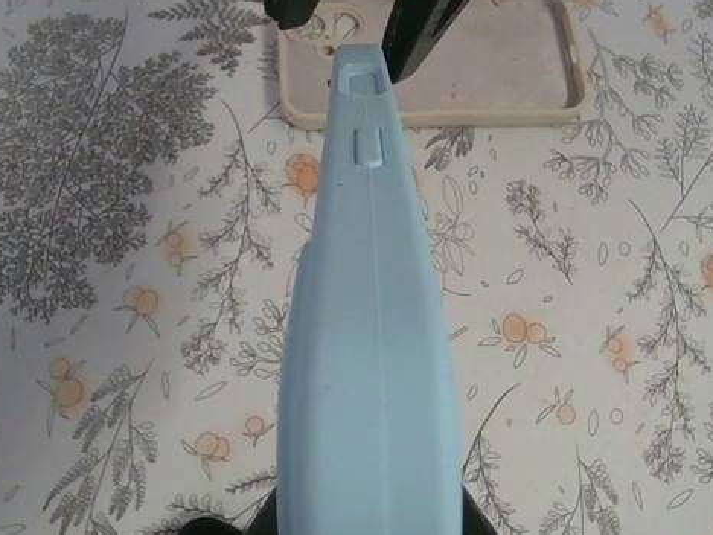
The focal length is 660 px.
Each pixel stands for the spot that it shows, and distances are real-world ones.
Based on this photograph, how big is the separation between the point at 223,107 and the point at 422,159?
0.325 ft

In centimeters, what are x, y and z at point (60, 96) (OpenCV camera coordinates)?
(-14.0, -8.1, 30.9)

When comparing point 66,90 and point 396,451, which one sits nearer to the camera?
point 396,451

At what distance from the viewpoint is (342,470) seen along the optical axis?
0.062m

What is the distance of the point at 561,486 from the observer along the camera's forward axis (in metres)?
0.276

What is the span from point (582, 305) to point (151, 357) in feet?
0.631

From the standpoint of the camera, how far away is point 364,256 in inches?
3.00

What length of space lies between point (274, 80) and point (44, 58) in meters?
0.111

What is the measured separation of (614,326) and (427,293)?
9.98 inches

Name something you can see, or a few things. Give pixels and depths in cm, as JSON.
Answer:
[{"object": "case", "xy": [374, 354], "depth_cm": 6.7}]

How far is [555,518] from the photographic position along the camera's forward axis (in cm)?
27.2

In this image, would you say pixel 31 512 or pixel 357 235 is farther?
pixel 31 512

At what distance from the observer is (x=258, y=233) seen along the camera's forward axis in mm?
298

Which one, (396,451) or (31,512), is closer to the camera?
(396,451)

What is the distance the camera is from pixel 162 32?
325mm

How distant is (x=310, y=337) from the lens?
6.9cm

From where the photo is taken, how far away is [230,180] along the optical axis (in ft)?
0.999

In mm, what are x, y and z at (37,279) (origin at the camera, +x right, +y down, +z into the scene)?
(-137, 5, 282)
